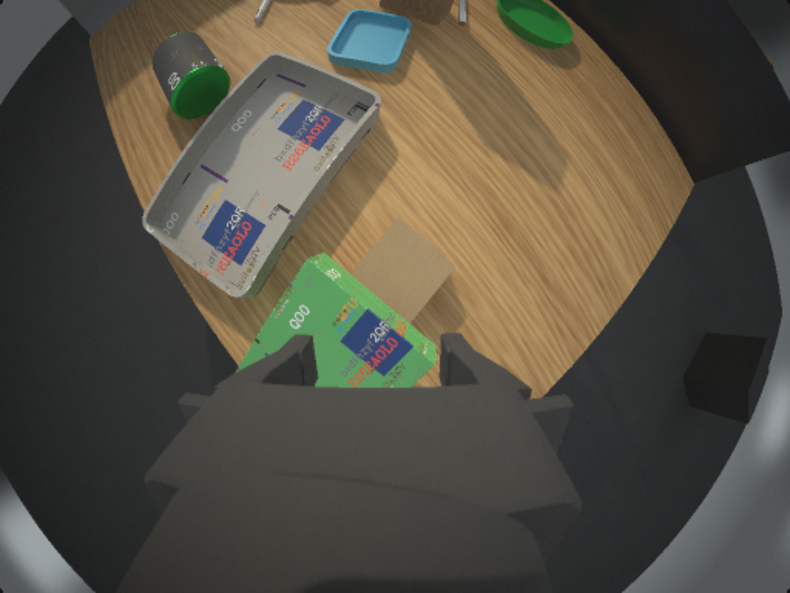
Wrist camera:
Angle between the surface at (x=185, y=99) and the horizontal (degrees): 90 degrees
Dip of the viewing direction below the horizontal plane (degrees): 84 degrees
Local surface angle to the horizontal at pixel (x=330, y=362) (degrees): 21 degrees
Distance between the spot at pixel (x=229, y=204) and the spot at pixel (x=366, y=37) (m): 0.27 m
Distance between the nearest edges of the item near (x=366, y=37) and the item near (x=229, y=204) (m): 0.04 m
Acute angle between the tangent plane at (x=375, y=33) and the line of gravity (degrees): 90 degrees
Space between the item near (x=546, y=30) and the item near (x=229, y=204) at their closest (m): 0.28 m
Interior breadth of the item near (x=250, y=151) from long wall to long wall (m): 0.14 m
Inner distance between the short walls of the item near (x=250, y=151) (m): 0.23 m
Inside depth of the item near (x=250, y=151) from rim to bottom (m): 0.03 m
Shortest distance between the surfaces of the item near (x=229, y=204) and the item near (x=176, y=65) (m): 0.02 m
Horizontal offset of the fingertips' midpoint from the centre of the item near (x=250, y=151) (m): 0.20 m
